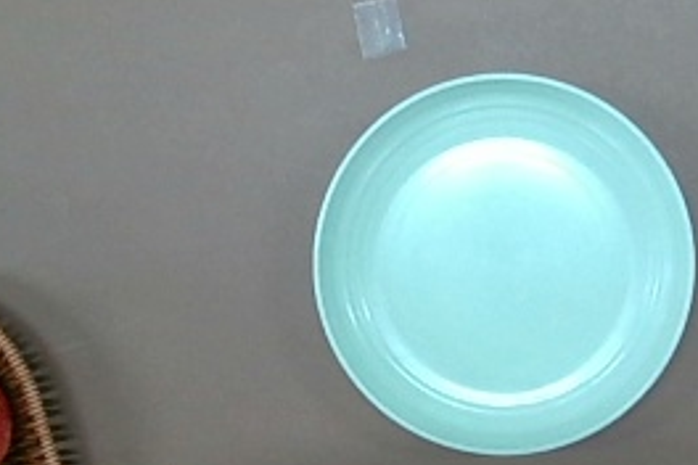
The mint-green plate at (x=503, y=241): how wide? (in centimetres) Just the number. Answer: 19.6
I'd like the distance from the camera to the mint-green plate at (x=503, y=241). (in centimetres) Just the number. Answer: 54.7
